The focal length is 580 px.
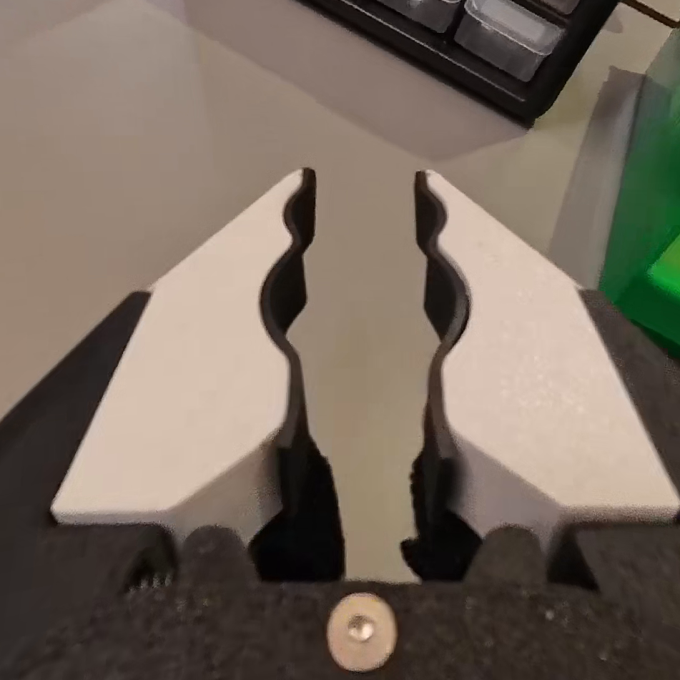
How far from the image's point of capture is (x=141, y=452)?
0.243 ft

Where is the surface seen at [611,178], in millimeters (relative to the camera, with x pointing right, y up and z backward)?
(165, 100, -325)

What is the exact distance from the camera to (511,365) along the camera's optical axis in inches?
3.20

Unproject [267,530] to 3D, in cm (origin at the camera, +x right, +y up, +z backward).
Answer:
(-2.1, -5.5, -19.3)

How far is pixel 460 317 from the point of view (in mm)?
91

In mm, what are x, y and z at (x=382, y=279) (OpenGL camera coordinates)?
(20, 30, -249)

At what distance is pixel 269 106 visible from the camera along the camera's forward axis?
0.282m

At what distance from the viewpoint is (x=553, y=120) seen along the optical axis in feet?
1.117

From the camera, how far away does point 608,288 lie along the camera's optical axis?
0.842 feet

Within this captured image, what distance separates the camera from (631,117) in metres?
0.366

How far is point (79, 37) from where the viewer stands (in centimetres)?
27.1

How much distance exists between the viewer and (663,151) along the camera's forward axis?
25.9cm
